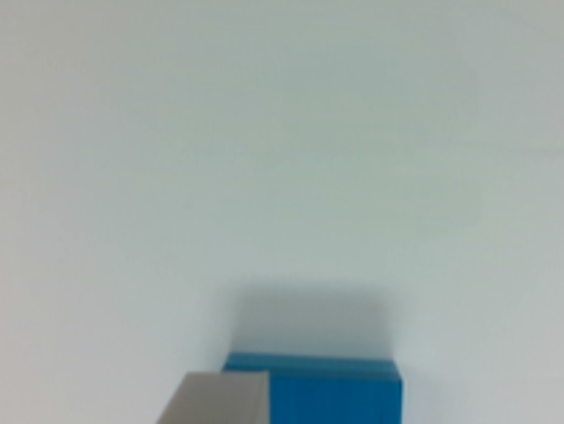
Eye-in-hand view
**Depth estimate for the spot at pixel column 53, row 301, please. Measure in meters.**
0.342

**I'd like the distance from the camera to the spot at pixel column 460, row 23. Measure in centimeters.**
32.8

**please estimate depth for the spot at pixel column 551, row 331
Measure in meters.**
0.336

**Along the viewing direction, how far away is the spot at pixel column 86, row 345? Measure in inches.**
13.5

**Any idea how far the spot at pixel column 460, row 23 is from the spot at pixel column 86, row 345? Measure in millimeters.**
196

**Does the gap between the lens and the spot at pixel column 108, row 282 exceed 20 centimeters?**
Yes.

